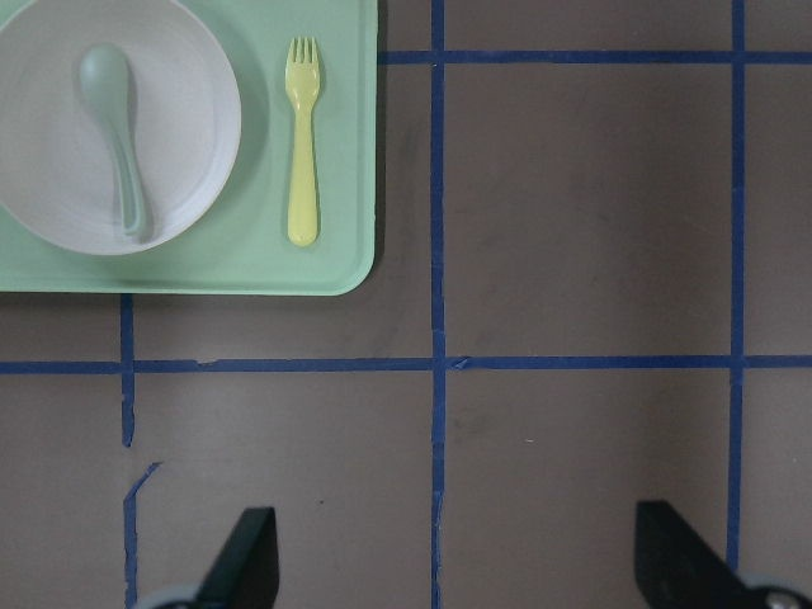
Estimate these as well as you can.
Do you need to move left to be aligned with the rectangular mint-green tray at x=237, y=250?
Yes.
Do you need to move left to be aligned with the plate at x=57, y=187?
Yes.
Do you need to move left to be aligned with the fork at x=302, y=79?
Yes.
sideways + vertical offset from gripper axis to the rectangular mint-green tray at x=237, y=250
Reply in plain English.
You'd move 14.7 cm to the left and 7.0 cm up.
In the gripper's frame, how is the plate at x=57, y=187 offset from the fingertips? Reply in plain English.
Using the gripper's own axes, the move from the fingertips to the plate at x=57, y=187 is 28.3 cm to the left, 11.8 cm up and 30.0 cm forward.
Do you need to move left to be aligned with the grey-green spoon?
Yes.
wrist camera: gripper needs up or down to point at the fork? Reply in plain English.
That's a move up.
